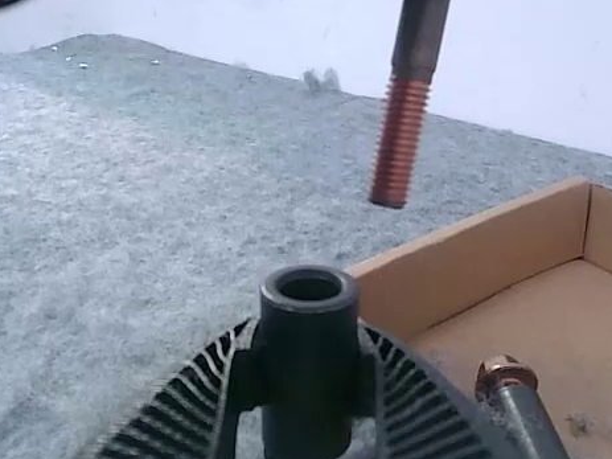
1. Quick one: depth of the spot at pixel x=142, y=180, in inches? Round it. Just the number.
15
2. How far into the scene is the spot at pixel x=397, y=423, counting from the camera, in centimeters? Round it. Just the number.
9
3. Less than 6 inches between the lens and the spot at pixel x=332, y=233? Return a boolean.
false
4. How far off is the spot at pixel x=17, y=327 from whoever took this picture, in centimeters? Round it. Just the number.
25
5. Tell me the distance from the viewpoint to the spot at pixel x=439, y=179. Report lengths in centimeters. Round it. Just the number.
40
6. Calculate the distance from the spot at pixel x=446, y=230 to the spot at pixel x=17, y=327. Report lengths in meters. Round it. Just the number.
0.18
